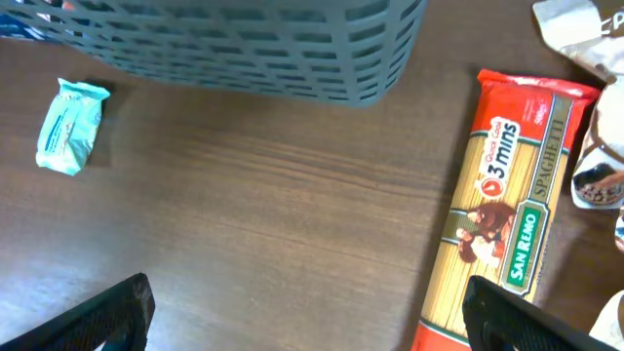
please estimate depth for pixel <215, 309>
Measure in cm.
Pixel <215, 309> sits about 35.1 centimetres away.

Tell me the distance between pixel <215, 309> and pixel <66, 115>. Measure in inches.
I get 12.6 inches.

